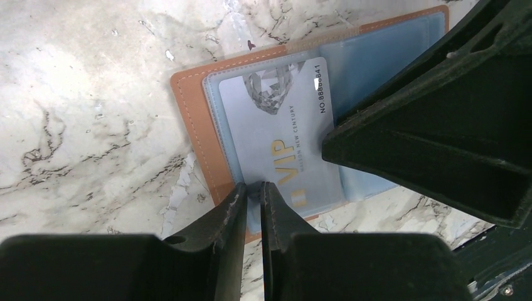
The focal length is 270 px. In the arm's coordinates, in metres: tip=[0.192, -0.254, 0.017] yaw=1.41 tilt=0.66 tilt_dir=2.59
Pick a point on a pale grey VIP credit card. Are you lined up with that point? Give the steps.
Pale grey VIP credit card: at (276, 98)
Going straight down, the gripper lands at: (255, 188)
Error right in the image ≈ 0.010 m
Error up in the image ≈ 0.048 m
Image right, in the arm's axes = (cos(yaw), sin(yaw)) = (cos(1.41), sin(1.41)) = (0.160, 0.987)
Image up, in the arm's axes = (-sin(yaw), cos(yaw)) = (-0.987, 0.160)
Move = error right × image right + error up × image up = 0.010 × (0.160, 0.987) + 0.048 × (-0.987, 0.160) = (-0.046, 0.018) m
Goal = tip + move = (0.192, -0.254) + (-0.046, 0.018) = (0.146, -0.236) m
Distance to move = √((-0.046)² + 0.018²) = 0.049 m
Lined up (within 0.02 m)? 0.049 ≥ 0.02, so no
